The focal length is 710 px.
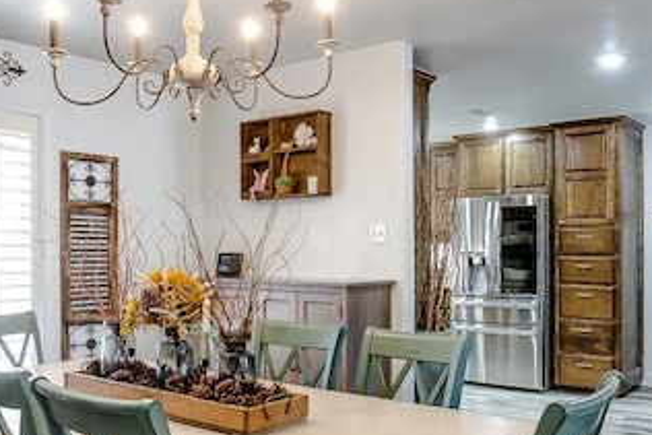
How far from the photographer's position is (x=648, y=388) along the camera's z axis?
20.5 ft

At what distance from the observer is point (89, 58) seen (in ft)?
14.2

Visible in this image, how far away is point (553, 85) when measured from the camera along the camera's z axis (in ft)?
16.2

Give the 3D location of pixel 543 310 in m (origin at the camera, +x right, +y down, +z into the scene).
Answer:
(1.88, 0.81, 6.09)

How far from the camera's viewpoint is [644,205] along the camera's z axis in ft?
21.1

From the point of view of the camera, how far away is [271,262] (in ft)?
14.7

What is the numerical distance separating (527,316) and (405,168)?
8.97ft

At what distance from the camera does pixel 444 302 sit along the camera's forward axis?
15.0 feet

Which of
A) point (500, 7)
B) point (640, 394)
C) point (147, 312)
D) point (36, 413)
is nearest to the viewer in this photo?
point (36, 413)

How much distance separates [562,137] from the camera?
20.4 feet

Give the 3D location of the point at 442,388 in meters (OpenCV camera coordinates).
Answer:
(0.39, 0.57, 2.32)

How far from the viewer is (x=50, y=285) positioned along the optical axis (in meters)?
4.01

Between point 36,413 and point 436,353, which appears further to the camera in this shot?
point 436,353

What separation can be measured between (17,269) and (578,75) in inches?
142

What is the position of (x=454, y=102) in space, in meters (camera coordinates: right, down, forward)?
(0.97, -0.86, 5.48)

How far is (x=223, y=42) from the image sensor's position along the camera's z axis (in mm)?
3957

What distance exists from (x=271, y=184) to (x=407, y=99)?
1.01 metres

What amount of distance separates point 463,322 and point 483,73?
2.62 m

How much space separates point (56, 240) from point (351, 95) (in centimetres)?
188

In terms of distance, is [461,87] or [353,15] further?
[461,87]

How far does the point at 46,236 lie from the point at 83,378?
194cm

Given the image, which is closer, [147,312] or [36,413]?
[36,413]

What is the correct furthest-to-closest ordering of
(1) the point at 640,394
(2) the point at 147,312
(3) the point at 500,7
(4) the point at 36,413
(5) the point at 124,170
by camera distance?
(1) the point at 640,394
(5) the point at 124,170
(3) the point at 500,7
(2) the point at 147,312
(4) the point at 36,413
